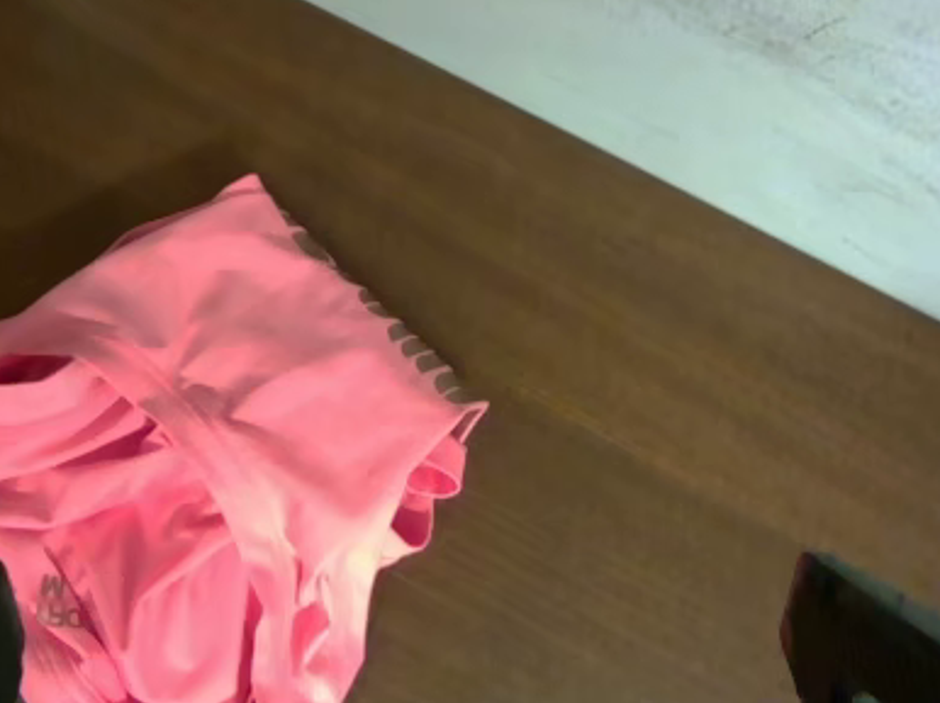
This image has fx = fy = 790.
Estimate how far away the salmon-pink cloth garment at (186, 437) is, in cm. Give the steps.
Real size ≈ 22.0 cm
Opposite edges: (86, 267), (341, 699)
Apparent size = √((341 - 86)² + (699 - 267)²) = 502 px
Depth = focal length × real size / apparent size = 790 × 22.0 / 502 = 34.6 cm
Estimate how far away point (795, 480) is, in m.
0.40
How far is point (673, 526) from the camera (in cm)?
39.0
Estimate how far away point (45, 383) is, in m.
0.30
